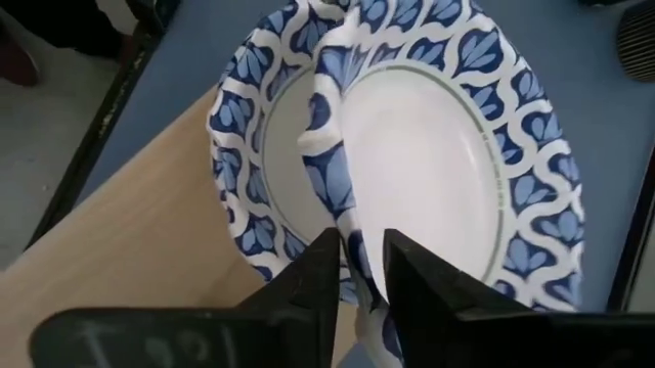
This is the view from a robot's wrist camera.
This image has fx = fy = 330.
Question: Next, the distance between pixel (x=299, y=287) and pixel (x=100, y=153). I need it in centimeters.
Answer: roughly 33.6 centimeters

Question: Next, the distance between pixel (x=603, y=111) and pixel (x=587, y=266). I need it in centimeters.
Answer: roughly 25.6 centimeters

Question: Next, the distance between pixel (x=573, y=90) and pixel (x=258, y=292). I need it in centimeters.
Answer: roughly 63.0 centimeters

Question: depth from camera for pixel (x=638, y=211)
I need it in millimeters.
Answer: roughly 556 millimeters

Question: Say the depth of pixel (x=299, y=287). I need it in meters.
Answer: roughly 0.065 meters

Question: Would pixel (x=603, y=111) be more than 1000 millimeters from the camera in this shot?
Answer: no

